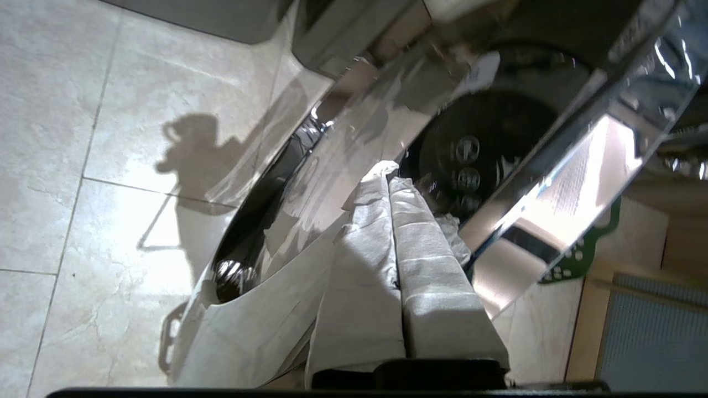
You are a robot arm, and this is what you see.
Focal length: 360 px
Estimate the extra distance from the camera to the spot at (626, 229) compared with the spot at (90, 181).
0.781 meters, approximately.
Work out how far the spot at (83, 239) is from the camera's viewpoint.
That's 0.754 meters.
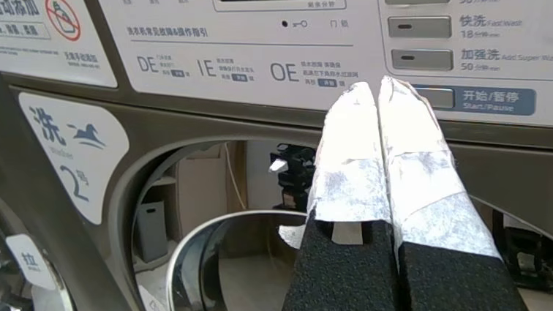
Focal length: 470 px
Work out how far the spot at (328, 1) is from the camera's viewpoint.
That's 0.233 meters.
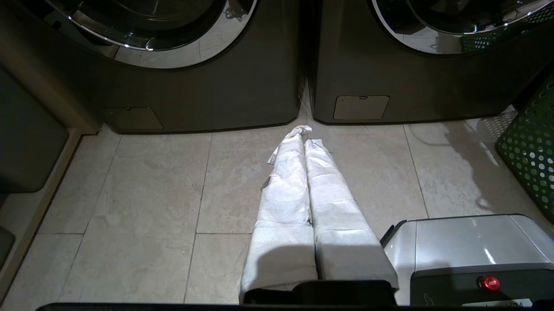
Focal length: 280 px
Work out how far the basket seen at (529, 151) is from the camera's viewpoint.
That's 0.775 meters.
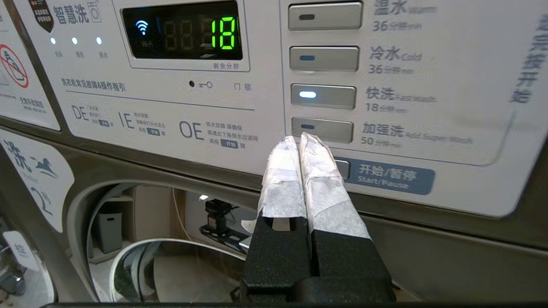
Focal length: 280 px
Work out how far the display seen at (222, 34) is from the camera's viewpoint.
That's 0.135 meters.
